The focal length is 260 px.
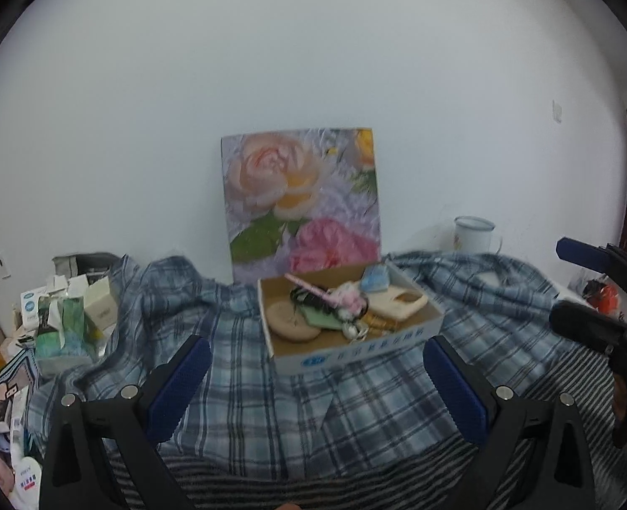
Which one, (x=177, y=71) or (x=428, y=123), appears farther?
(x=428, y=123)

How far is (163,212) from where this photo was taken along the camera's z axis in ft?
1.50

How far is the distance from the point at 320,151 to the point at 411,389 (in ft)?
1.38

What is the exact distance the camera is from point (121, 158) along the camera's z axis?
394mm

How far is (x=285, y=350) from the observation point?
315 millimetres

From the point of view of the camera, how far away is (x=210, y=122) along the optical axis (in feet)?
1.38

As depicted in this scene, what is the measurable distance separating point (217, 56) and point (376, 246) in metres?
0.51

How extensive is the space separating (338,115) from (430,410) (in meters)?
0.52

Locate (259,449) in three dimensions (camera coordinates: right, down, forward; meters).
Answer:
(-0.053, 0.185, 0.191)

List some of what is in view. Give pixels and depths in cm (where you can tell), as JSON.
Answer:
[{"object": "flower painting", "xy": [301, 202], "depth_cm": 47.1}, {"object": "white enamel mug", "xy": [472, 235], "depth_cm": 50.0}, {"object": "blue plaid shirt", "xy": [359, 403], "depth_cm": 24.3}, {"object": "striped cloth", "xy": [359, 495]}]

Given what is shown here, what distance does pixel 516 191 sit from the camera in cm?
64.6

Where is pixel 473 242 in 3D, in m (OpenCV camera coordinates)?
(0.364, -0.031, 0.504)

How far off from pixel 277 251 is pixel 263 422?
31.3 centimetres

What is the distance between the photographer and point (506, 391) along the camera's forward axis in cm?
5.7

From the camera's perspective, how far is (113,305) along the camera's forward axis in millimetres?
318

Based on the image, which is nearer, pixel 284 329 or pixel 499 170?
pixel 284 329

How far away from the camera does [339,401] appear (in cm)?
24.9

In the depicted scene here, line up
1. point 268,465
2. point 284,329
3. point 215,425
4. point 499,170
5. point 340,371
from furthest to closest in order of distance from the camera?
point 499,170, point 284,329, point 340,371, point 215,425, point 268,465
